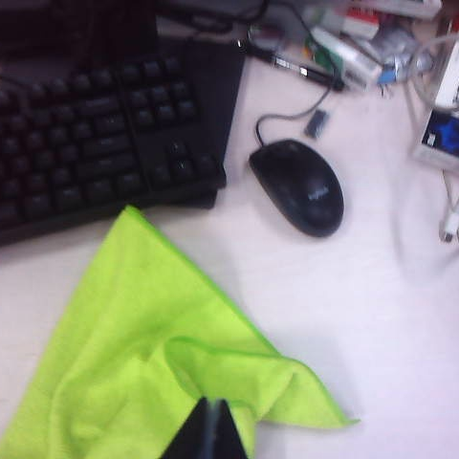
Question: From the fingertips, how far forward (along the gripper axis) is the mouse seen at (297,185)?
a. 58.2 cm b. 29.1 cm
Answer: b.

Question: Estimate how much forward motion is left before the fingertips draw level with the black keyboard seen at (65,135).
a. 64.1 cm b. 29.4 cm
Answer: b.

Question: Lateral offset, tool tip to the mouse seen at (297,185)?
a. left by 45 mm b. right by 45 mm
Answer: b.

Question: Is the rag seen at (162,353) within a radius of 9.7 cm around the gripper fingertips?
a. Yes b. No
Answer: b.

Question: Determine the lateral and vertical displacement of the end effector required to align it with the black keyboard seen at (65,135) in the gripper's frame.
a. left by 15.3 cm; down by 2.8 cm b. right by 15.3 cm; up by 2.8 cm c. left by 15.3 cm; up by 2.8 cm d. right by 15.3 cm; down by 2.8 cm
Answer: a.

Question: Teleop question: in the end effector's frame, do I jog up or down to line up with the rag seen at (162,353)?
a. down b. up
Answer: a.

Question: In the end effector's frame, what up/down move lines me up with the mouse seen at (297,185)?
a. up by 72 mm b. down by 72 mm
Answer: b.

